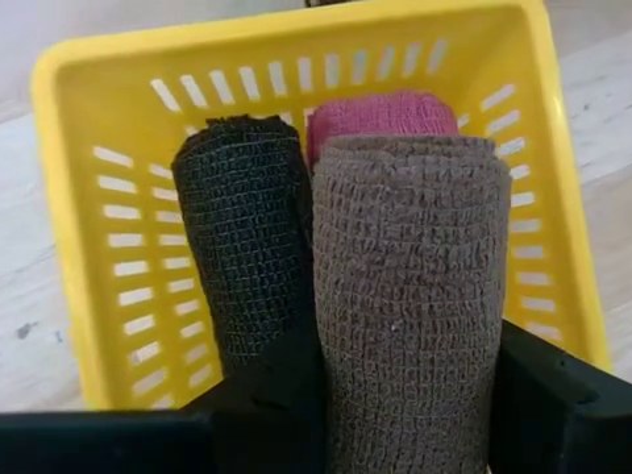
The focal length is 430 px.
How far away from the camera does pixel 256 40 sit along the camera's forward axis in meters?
0.094

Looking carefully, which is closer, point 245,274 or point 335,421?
point 335,421

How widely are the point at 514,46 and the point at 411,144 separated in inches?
2.14

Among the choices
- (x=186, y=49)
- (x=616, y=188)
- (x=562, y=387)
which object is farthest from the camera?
(x=616, y=188)

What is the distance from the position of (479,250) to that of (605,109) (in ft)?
0.417

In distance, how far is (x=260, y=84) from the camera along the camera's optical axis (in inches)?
4.31

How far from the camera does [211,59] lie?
0.322ft

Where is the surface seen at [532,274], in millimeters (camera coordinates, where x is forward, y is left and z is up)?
(108, -57, -10)

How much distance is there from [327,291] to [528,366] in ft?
0.117

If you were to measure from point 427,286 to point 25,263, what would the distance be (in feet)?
0.455

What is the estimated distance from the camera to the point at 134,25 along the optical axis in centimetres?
15.0

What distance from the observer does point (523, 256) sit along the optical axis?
110 millimetres

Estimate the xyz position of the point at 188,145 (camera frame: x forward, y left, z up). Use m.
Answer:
(0.111, 0.032, 0.023)

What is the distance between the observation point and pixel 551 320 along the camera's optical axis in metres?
0.104

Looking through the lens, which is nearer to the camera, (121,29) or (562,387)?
(562,387)

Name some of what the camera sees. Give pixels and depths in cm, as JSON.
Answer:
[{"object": "pink roll", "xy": [373, 112], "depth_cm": 9.7}, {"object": "black roll", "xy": [241, 216], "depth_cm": 10.7}, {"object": "brown oblong roll", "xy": [412, 290], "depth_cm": 6.8}]

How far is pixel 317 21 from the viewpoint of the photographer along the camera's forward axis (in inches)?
3.63

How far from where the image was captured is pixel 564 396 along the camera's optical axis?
0.186 ft
